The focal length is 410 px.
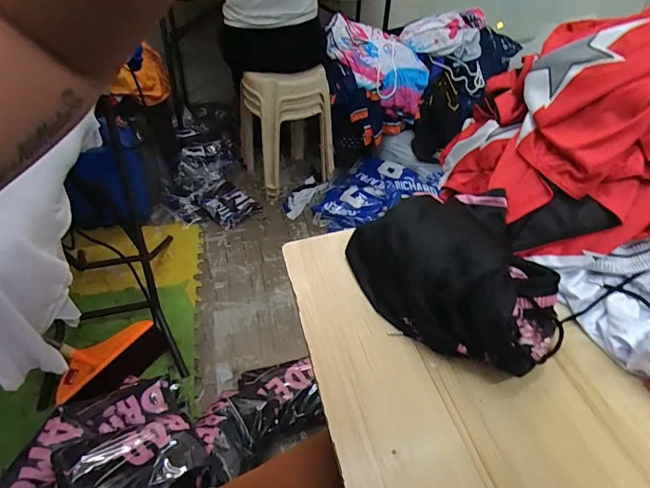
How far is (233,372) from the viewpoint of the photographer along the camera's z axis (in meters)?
1.199

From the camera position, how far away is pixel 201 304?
137.4 centimetres

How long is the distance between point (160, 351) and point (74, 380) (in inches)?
10.20

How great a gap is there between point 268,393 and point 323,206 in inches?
32.42

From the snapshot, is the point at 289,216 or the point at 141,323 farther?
the point at 289,216

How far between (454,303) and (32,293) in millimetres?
675

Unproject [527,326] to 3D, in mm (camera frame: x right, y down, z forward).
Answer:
(236, 97, 474)

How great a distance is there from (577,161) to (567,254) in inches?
4.74

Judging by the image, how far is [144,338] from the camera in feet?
4.194

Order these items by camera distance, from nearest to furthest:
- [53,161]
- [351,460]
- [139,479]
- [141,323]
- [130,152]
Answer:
1. [351,460]
2. [53,161]
3. [139,479]
4. [141,323]
5. [130,152]

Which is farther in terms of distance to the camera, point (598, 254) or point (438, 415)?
point (598, 254)

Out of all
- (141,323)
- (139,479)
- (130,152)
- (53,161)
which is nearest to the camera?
(53,161)

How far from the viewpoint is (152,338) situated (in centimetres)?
128.2

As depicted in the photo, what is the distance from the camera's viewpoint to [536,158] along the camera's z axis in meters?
0.563

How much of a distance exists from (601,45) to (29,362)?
39.22 inches

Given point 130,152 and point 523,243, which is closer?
point 523,243

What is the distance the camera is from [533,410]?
1.473ft

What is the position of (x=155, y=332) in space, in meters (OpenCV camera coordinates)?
(-0.537, 0.281, 1.289)

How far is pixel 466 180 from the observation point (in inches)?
26.53

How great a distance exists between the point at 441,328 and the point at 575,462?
0.183 m

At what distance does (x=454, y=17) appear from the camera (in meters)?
1.642

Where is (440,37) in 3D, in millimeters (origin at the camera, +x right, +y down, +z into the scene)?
(480, -861, 1694)

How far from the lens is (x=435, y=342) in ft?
1.654
